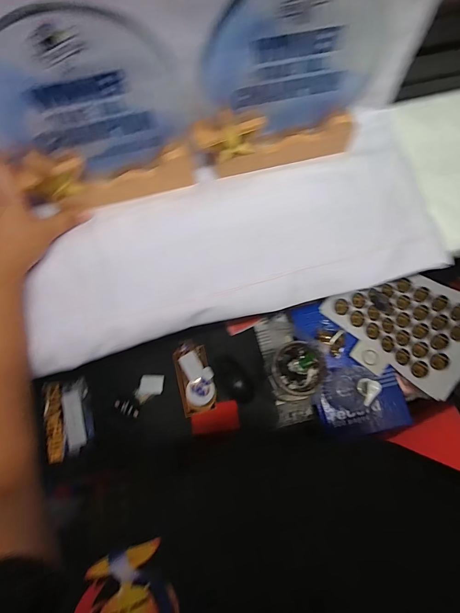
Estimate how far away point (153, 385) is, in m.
0.76
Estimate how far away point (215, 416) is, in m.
0.73
